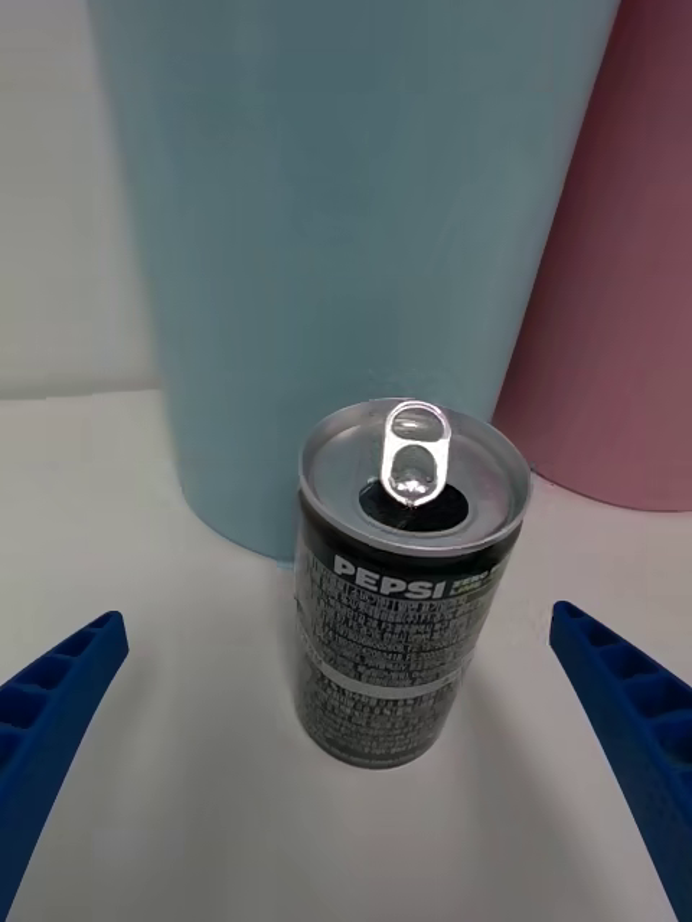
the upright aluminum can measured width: 48 mm
